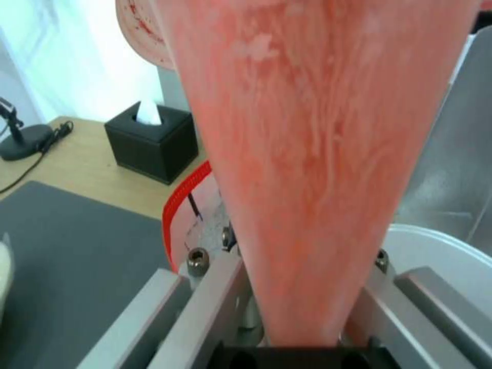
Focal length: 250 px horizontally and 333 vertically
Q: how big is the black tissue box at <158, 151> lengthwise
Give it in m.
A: 0.230 meters
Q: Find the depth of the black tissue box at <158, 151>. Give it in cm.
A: 56.7 centimeters
